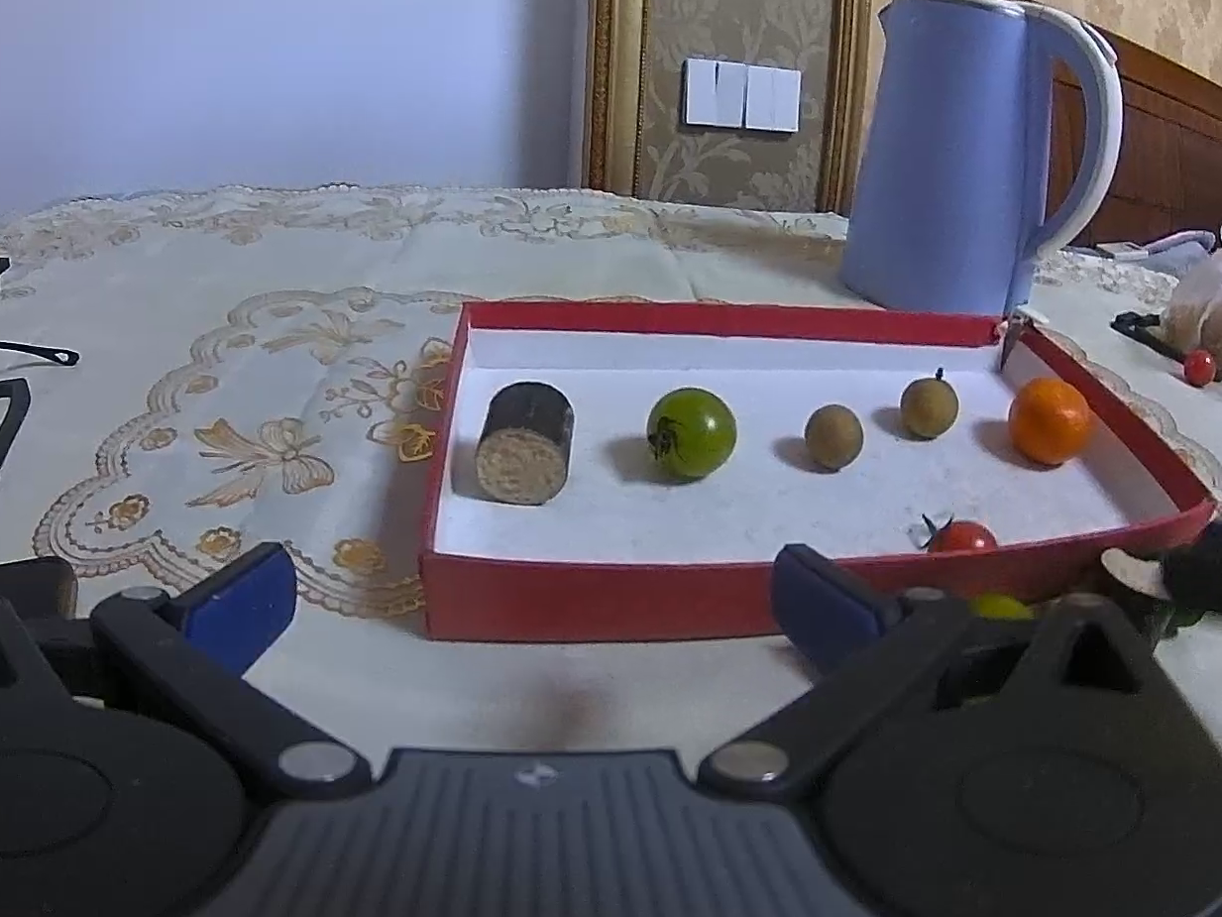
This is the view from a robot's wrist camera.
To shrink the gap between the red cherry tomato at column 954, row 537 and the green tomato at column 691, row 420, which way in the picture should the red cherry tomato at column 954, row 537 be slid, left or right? left
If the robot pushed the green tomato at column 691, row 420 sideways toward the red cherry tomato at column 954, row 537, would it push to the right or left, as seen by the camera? right
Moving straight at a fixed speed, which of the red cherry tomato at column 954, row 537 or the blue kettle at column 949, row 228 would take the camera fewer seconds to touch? the red cherry tomato
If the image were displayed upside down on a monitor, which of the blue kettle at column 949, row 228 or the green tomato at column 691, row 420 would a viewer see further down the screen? the blue kettle
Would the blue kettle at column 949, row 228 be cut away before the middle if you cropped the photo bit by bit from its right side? yes
